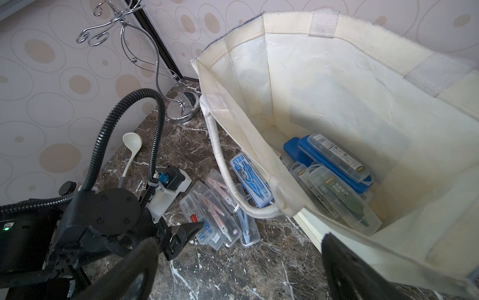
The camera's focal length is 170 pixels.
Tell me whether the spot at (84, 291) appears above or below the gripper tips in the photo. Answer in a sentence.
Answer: In the photo, the spot at (84, 291) is below the gripper tips.
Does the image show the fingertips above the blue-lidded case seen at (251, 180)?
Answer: No.
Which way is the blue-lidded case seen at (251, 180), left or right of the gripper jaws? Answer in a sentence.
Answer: With respect to the fingers, the blue-lidded case seen at (251, 180) is located on the right.
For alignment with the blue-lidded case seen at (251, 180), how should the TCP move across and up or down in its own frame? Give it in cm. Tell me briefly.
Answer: You'd move 3.2 centimeters to the right and 17.9 centimeters down.
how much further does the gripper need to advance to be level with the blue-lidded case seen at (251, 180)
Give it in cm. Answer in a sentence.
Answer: Along where the gripper points, the separation between its tips and the blue-lidded case seen at (251, 180) is 29.8 centimeters.
